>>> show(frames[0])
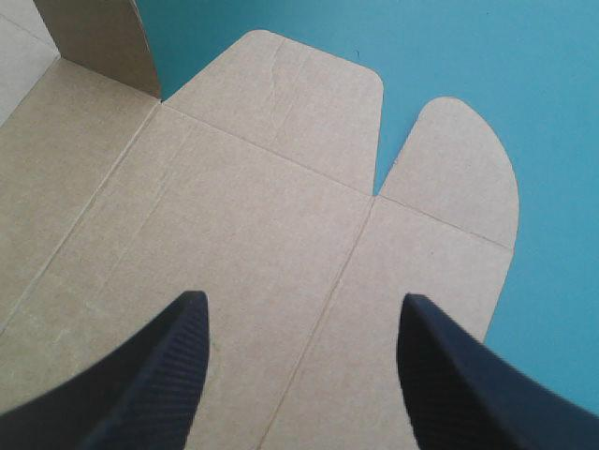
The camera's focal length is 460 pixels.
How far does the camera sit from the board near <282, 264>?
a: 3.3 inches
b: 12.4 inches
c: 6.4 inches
b: 12.4 inches
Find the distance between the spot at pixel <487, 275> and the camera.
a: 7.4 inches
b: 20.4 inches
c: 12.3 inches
c: 12.3 inches
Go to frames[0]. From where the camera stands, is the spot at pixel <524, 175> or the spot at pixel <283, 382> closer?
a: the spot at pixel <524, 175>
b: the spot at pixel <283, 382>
b: the spot at pixel <283, 382>
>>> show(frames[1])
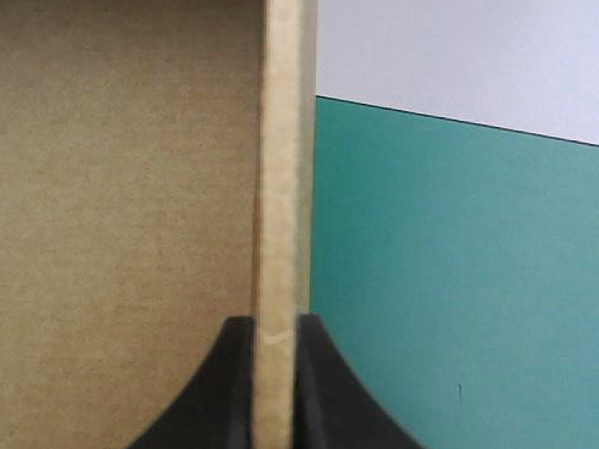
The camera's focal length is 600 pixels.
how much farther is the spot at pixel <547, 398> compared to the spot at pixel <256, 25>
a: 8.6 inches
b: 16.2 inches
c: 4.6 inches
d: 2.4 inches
a: 8.6 inches
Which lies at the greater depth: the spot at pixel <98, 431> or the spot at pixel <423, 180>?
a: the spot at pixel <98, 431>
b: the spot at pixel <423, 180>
b: the spot at pixel <423, 180>
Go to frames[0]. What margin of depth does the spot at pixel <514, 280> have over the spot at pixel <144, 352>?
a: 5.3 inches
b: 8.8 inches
b: 8.8 inches
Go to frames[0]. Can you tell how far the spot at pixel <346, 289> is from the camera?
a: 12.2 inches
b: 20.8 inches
a: 12.2 inches
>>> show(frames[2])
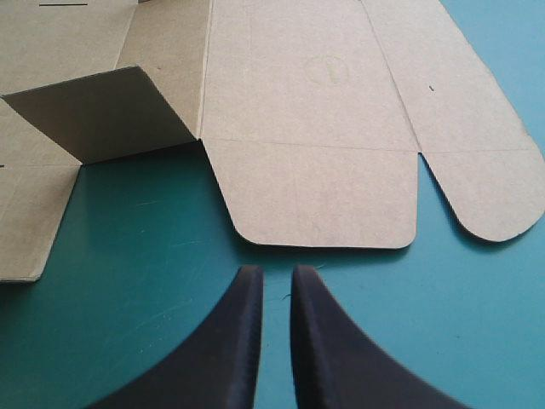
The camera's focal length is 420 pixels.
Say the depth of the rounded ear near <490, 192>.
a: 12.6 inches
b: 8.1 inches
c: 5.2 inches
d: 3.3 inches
a: 12.6 inches
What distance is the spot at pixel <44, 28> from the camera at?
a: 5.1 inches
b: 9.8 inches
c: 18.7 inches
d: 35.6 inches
c: 18.7 inches
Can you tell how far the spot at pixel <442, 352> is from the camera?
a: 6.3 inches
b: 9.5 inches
b: 9.5 inches
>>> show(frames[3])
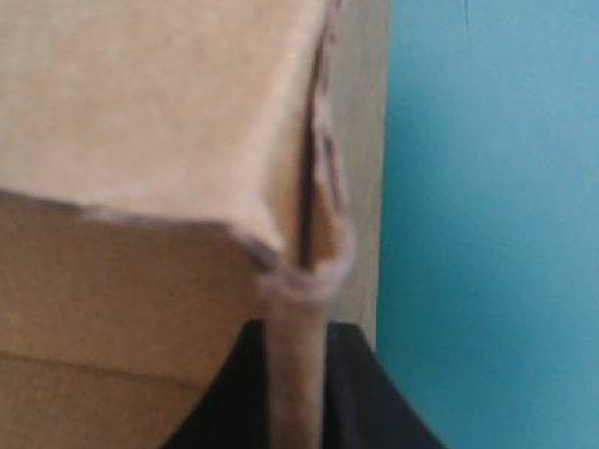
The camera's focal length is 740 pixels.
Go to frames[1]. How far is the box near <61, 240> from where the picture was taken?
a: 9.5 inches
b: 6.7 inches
b: 6.7 inches
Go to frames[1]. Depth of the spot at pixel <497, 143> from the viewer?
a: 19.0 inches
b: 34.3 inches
a: 19.0 inches
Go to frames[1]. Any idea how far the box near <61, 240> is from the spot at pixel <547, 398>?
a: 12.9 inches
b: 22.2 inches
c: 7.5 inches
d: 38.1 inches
a: 12.9 inches
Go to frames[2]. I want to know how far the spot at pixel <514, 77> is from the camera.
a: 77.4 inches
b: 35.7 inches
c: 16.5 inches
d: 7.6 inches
c: 16.5 inches
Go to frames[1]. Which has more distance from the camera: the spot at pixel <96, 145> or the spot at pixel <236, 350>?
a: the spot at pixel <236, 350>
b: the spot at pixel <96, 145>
b: the spot at pixel <96, 145>
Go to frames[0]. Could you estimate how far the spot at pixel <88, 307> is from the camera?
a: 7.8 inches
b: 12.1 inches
b: 12.1 inches
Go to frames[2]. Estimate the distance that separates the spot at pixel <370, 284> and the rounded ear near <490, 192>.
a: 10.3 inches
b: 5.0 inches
b: 5.0 inches
